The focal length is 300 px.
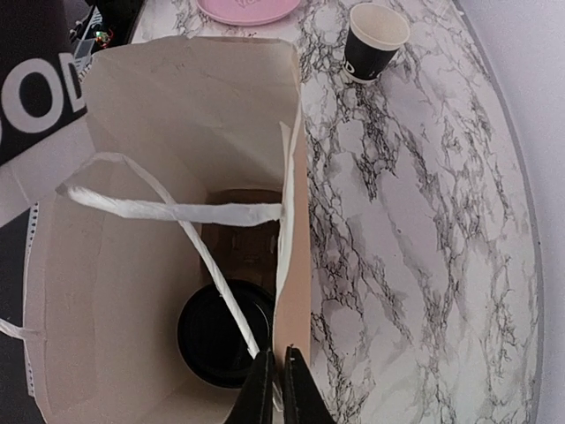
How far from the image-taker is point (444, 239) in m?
0.388

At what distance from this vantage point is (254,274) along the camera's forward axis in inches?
13.51

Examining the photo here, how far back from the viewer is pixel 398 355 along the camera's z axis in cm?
34.6

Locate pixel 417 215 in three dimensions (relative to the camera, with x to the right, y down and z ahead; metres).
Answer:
(0.198, 0.007, 0.395)

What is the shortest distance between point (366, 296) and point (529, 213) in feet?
1.153

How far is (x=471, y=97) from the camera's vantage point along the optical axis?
18.06 inches

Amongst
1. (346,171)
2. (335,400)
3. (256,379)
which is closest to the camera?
(256,379)

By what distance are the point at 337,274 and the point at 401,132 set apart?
23.4cm

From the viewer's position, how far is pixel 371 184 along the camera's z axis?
1.318 ft

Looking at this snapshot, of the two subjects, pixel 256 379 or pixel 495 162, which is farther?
pixel 495 162

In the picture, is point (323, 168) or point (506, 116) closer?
point (323, 168)

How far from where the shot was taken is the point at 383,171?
40.8cm

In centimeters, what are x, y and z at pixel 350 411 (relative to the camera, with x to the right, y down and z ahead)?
(9.7, 25.8, 32.5)

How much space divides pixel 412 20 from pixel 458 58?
0.401 feet

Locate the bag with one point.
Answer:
(159, 274)

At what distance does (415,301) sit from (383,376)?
108 mm

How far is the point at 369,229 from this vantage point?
1.266 ft

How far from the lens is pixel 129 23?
45.7cm
